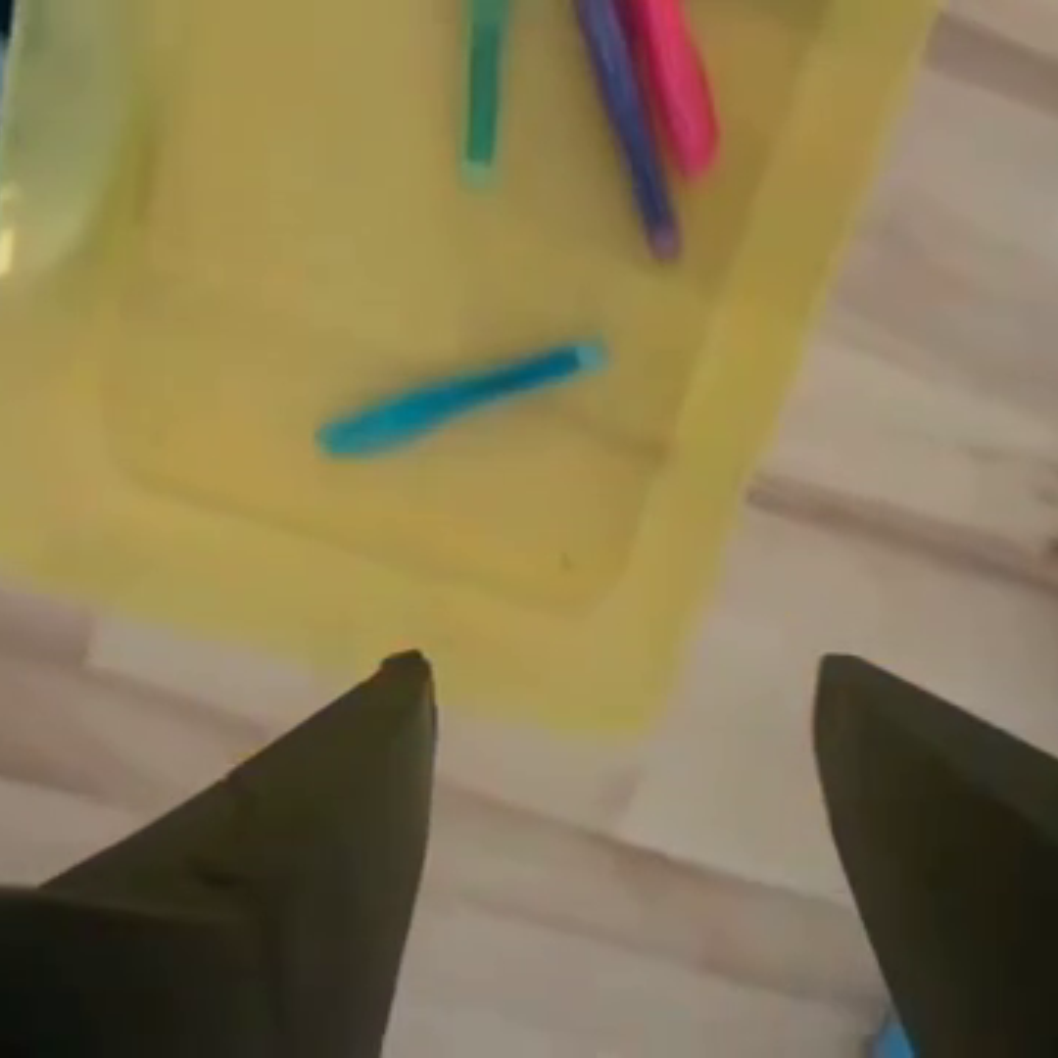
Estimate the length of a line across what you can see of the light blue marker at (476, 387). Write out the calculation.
True size ≈ 8.8 cm
Edge pixels: (324, 448), (595, 341)
Size in pixels = √((595 − 324)² + (448 − 341)²) = 291 px
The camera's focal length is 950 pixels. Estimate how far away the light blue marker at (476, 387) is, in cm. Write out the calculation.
Distance from the camera = focal length × true size / size in pixels = 950 × 8.8 / 291 = 28.7 cm
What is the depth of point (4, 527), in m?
0.30
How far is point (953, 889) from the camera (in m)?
0.08
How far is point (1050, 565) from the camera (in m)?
0.31
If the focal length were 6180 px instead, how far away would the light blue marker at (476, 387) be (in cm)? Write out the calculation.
Distance from the camera = focal length × true size / size in pixels = 6180 × 8.8 / 291 = 186.9 cm
